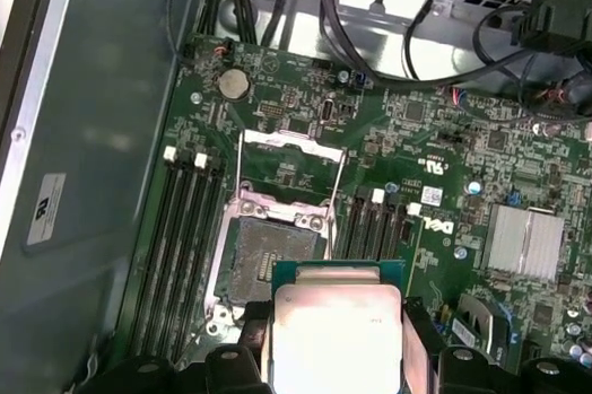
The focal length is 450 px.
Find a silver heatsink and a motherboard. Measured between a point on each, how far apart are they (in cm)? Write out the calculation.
Silver heatsink: pixel (524, 238), depth: about 28.8 cm
Motherboard: pixel (292, 159), depth: about 30.1 cm
Gap in the image plane: about 15.9 cm
Depth gap = 30.1 - 28.8 = 1.3 cm
Straight-line distance = sqrt(gap in the image plane^2 + depth gap^2) = sqrt(15.9^2 + 1.3^2) = 16.0 cm
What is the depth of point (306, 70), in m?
0.31
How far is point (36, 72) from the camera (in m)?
0.15
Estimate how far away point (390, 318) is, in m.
0.15
